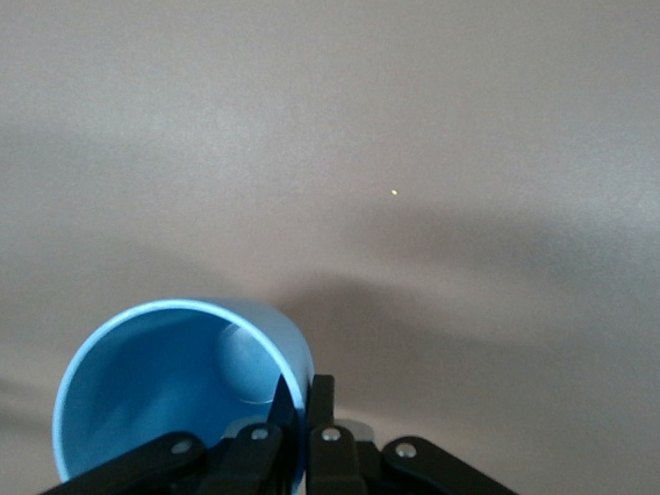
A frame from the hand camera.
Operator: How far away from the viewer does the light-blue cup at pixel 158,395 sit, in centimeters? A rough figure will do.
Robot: 18
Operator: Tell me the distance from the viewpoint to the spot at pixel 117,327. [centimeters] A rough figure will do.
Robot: 14
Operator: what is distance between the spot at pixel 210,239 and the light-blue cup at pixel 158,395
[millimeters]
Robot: 108
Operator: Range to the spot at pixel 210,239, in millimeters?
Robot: 266
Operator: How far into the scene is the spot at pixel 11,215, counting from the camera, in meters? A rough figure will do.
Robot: 0.27
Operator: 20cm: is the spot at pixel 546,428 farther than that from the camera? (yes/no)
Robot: Yes
